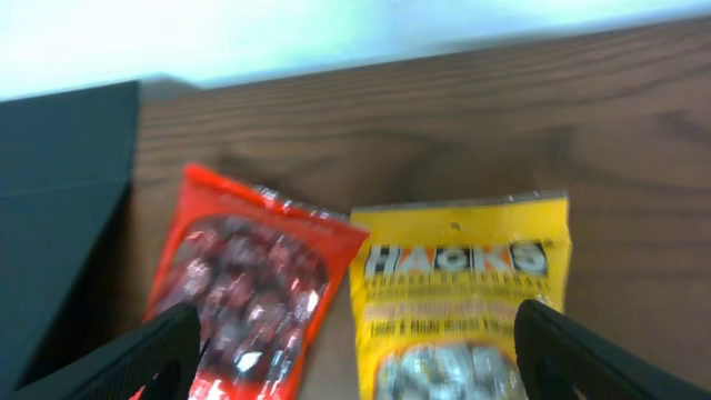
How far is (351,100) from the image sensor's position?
23.9 centimetres

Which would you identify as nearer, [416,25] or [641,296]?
[641,296]

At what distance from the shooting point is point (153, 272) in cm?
21.9

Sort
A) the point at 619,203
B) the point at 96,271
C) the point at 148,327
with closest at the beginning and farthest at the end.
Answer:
the point at 148,327
the point at 619,203
the point at 96,271

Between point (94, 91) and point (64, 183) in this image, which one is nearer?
point (64, 183)

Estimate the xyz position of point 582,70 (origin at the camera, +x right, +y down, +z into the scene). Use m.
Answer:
(0.148, -0.082, 0.229)

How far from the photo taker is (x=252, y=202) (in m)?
0.199

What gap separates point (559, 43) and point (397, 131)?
0.407ft

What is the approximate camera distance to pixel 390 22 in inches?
9.50

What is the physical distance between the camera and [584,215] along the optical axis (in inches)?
7.98

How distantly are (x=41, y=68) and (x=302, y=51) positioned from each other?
19.1 cm

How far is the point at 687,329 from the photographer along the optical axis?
18.1cm

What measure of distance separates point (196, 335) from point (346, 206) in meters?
0.133

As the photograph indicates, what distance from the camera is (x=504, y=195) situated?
8.29 inches

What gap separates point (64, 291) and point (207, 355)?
0.081 metres

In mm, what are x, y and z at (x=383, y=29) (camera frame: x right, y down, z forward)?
(22, -115, 245)

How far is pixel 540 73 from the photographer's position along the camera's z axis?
231 mm

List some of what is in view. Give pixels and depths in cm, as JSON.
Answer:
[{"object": "yellow packet", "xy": [467, 300], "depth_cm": 16.5}, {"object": "red packet", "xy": [240, 290], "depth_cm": 17.7}]
